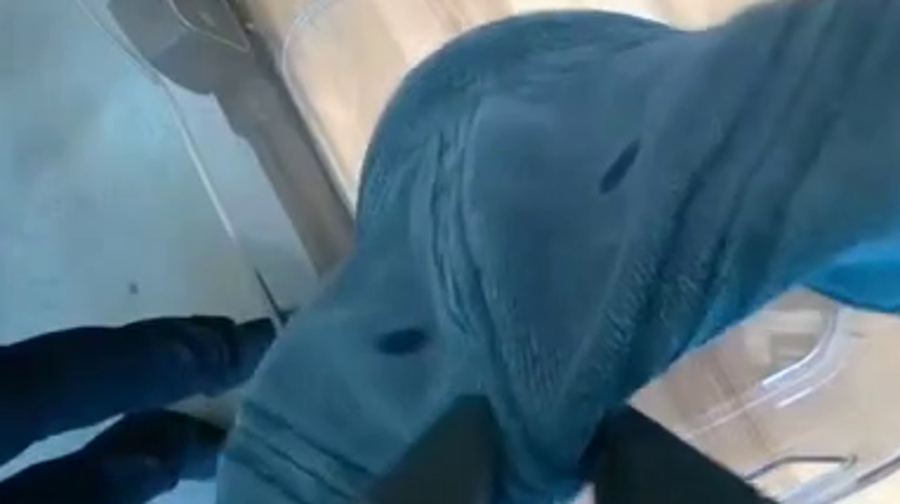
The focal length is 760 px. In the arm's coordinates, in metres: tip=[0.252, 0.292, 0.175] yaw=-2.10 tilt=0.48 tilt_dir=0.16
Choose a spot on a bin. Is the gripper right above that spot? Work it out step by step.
Bin: pixel (858, 389)
Where the gripper would land: (555, 433)
Gap right in the image ≈ 0.067 m
Gap up in the image ≈ -0.011 m (as if seen from straight overhead; perspective puts the point's pixel above the landing spot)
Image right, in the arm's axes = (cos(yaw), sin(yaw)) = (cos(-2.10), sin(-2.10)) = (-0.505, -0.863)
Image up, in the arm's axes = (-sin(yaw), cos(yaw)) = (0.863, -0.505)
Move = gap right × image right + gap up × image up = 0.067 × (-0.505, -0.863) + (-0.011) × (0.863, -0.505) = (-0.043, -0.052) m
Goal = tip + move = (0.252, 0.292) + (-0.043, -0.052) = (0.209, 0.240) m
Length of the move = √((-0.043)² + (-0.052)²) = 0.067 m
Lined up (within 0.02 m)? 0.067 ≥ 0.02, so no
